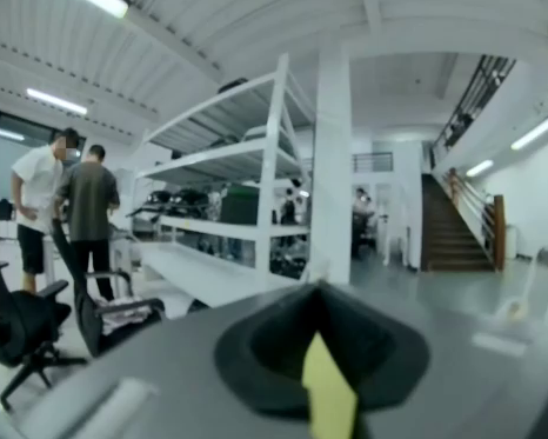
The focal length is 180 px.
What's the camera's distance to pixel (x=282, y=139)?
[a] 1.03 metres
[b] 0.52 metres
a
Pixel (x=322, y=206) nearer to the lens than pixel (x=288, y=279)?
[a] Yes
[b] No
a
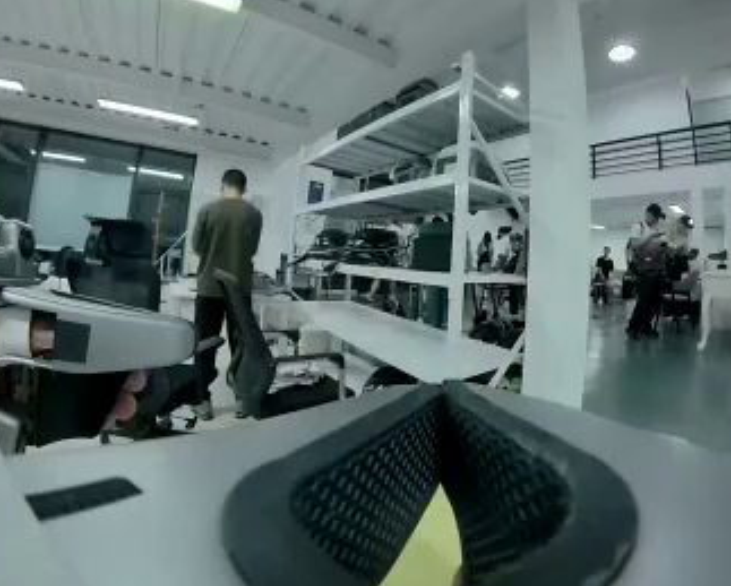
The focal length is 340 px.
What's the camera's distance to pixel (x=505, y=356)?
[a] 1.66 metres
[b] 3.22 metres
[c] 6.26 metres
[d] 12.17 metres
a
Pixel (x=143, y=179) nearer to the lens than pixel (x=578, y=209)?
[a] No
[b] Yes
a
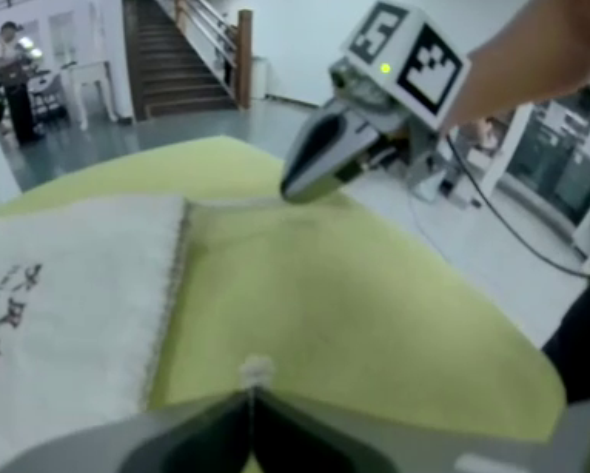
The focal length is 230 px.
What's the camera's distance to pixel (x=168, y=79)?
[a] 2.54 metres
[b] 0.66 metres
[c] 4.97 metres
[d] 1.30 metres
a
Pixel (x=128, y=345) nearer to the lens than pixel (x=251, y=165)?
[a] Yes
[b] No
a
